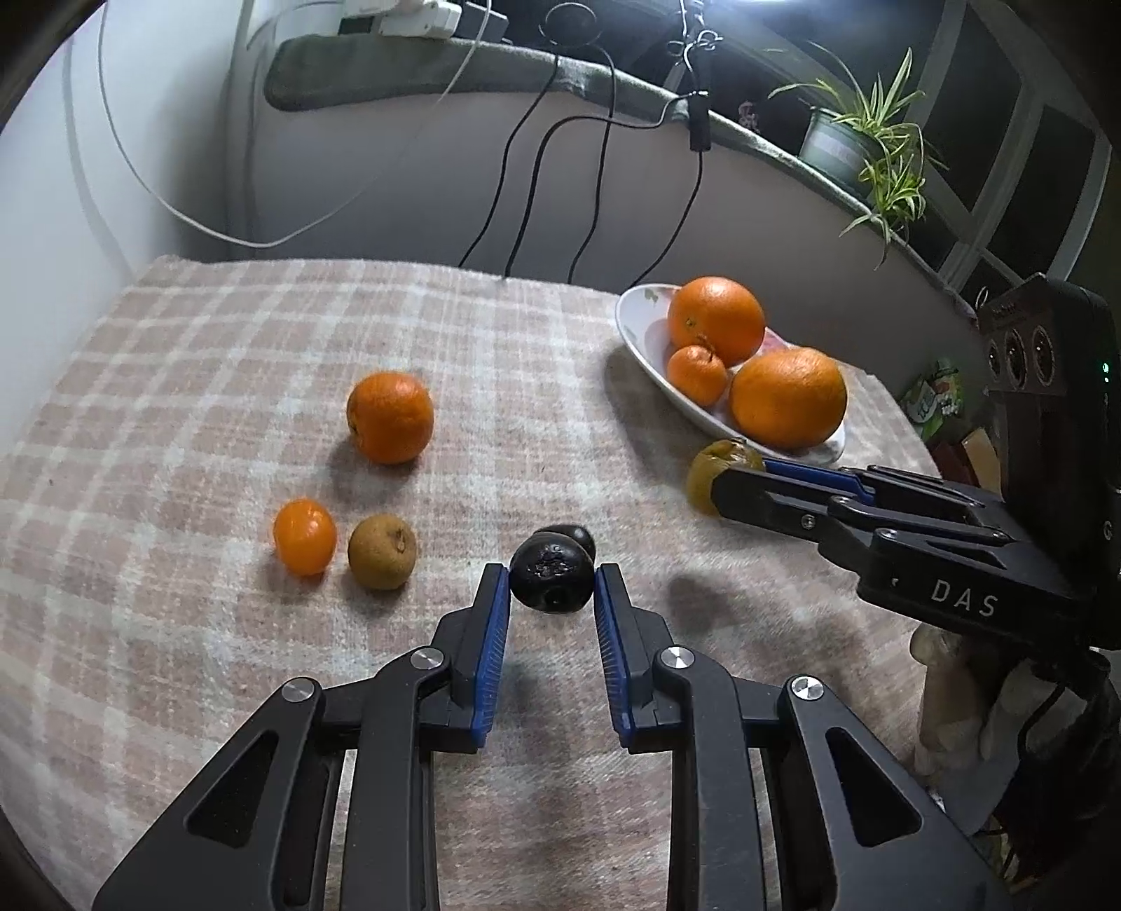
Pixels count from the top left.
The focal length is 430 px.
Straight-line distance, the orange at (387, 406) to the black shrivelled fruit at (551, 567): 3.6 inches.
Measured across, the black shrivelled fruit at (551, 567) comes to 0.9 inches.
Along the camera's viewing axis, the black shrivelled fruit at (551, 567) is 4.6 inches out.
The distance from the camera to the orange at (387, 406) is 6.2 inches.
